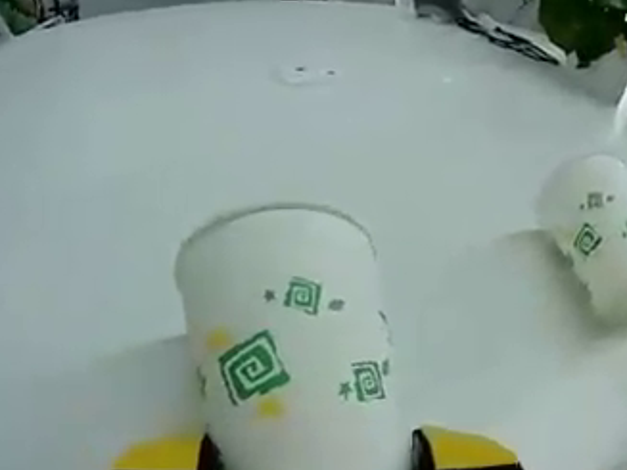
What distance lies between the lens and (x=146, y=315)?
16.8cm

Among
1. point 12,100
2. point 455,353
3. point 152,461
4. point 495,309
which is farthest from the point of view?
point 12,100

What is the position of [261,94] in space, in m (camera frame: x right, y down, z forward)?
(-0.049, -0.133, 0.366)

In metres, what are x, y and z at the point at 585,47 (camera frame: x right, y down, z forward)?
(0.496, -0.346, 0.557)

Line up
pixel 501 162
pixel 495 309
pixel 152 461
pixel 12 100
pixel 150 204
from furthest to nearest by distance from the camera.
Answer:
pixel 12 100 > pixel 501 162 > pixel 150 204 > pixel 495 309 > pixel 152 461

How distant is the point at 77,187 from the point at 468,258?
0.249 m

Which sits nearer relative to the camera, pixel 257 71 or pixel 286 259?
pixel 286 259

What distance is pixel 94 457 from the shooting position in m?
0.115

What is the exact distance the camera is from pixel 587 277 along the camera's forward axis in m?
0.182

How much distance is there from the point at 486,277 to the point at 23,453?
0.234 m

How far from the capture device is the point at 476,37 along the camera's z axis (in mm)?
813

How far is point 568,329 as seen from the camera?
0.180 meters

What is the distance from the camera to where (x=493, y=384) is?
0.508 feet

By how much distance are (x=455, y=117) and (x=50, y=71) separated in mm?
507

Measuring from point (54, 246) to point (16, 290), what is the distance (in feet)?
0.117

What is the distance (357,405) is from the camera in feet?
0.290

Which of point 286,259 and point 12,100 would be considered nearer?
point 286,259

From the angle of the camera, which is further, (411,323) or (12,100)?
(12,100)

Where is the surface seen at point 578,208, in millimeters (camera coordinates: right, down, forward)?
(148, -16, 192)

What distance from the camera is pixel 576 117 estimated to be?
0.463 meters

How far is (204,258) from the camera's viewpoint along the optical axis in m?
0.109

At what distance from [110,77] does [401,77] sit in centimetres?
34.5

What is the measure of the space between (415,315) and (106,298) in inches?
5.73
